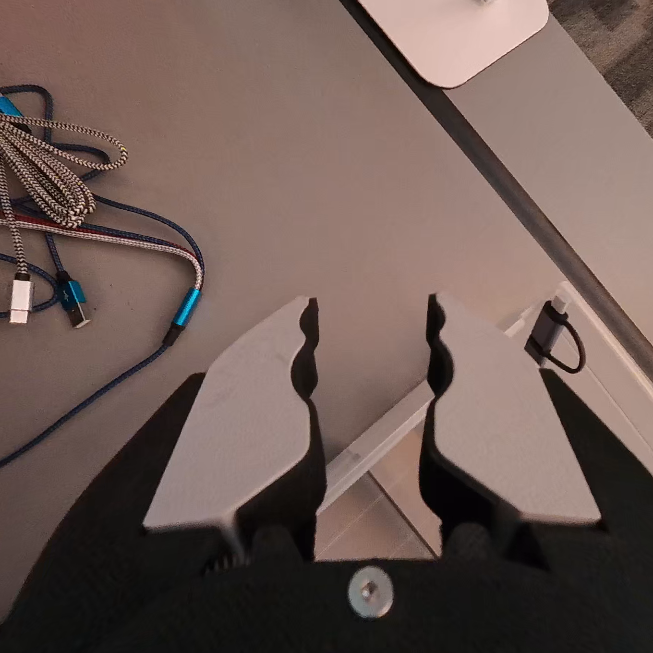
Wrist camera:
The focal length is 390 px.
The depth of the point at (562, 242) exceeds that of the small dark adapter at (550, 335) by eleven centimetres.
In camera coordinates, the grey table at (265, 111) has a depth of thirty centimetres.
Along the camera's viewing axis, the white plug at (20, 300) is twenty-four centimetres out.
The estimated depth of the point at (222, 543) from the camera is seven centimetres.
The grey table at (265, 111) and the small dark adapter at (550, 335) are twenty-six centimetres apart.
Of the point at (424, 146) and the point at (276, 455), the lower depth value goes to the point at (276, 455).
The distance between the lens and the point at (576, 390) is twenty-three centimetres.
